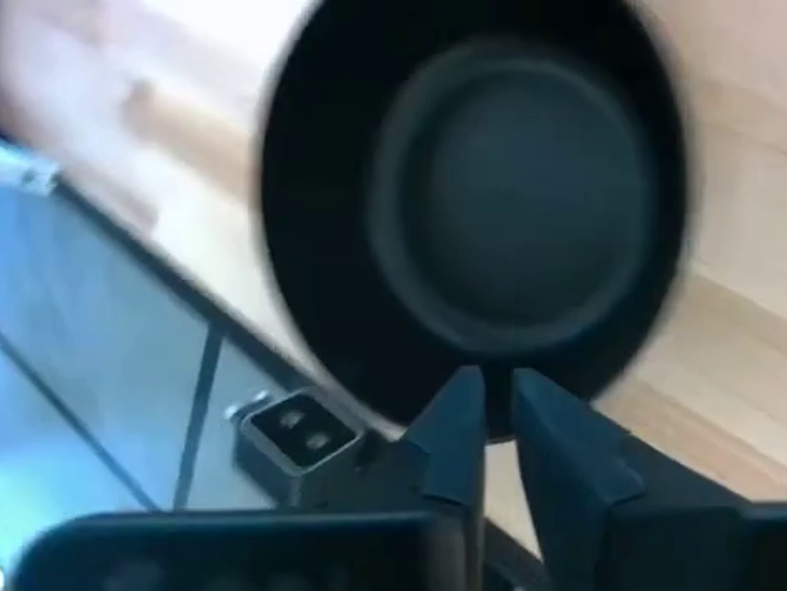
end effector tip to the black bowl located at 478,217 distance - 14 centimeters
